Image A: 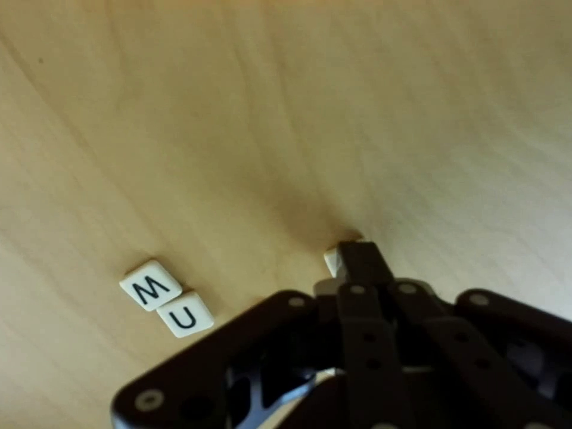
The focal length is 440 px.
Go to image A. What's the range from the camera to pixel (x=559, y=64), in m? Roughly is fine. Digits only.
0.14
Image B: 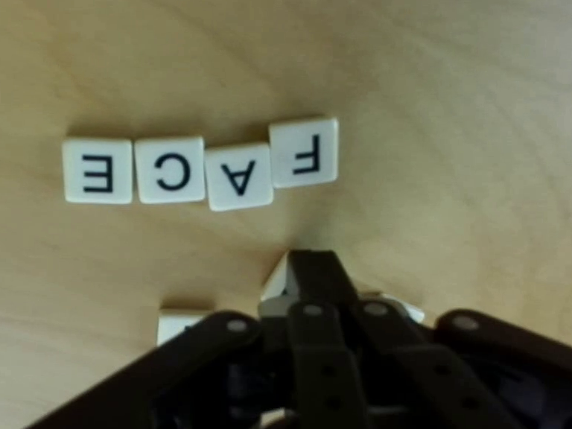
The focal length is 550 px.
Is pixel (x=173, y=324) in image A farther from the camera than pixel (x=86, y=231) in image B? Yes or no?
Yes.
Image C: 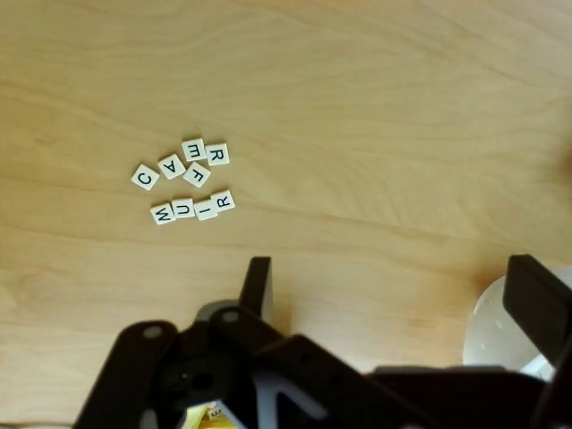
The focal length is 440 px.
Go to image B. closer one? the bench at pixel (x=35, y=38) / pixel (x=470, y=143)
bench at pixel (x=35, y=38)
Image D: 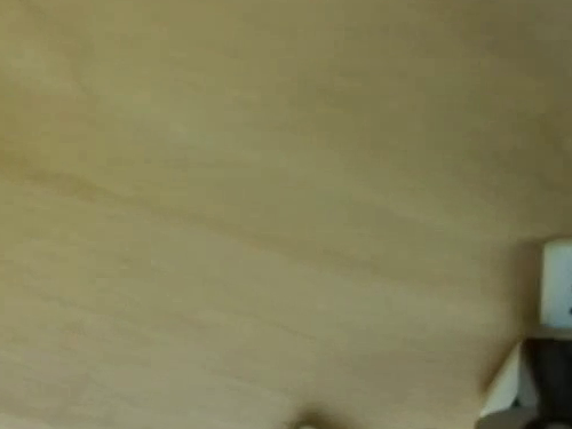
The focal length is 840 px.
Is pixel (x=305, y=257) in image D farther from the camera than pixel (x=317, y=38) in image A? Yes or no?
Yes.
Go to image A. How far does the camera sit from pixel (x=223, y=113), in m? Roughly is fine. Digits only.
0.15
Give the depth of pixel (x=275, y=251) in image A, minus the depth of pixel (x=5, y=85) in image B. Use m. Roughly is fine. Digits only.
0.04
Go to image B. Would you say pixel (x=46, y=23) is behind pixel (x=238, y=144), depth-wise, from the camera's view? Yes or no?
No.
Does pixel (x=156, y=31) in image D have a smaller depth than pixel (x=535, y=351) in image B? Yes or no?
No.
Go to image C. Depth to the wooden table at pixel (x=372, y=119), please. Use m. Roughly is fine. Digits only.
0.40
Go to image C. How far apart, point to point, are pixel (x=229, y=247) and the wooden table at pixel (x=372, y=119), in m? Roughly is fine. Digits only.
0.19
